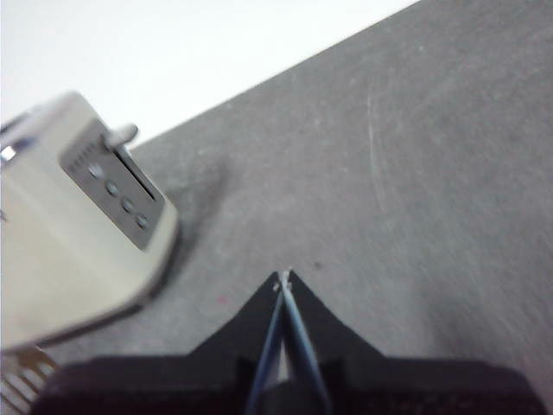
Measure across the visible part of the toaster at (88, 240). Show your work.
Actual size ≈ 20.6 cm
Edge pixels: (88, 104), (89, 325)
Apparent size = √((89 − 88)² + (325 − 104)²) = 221 px
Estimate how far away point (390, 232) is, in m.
0.302
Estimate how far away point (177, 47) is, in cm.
68.4
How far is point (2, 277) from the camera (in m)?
0.330
